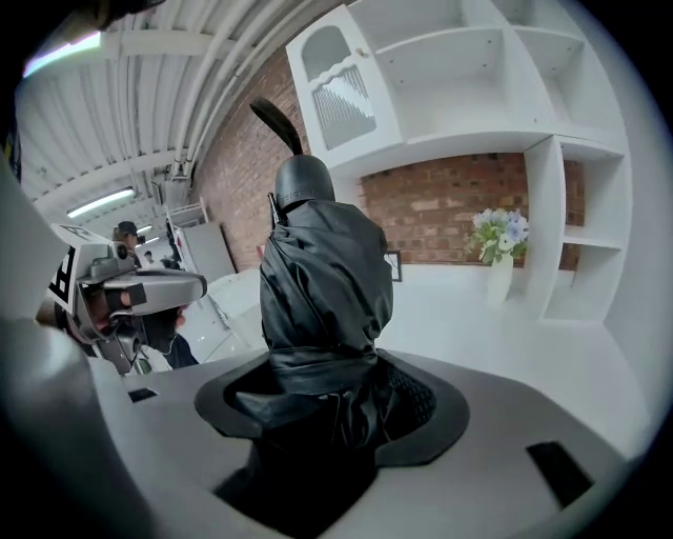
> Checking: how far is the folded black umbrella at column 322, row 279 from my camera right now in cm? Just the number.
7.8
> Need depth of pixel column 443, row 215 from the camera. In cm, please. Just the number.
58.2
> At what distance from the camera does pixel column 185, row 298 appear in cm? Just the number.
13.6
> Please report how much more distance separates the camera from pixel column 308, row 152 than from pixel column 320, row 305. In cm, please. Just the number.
73.3
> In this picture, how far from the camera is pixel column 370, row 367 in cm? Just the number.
8.3
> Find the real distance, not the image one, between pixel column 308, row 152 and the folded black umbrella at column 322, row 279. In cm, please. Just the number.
103.3
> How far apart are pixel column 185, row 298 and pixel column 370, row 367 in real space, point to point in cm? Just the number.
19.2
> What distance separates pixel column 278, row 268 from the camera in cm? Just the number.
8.0
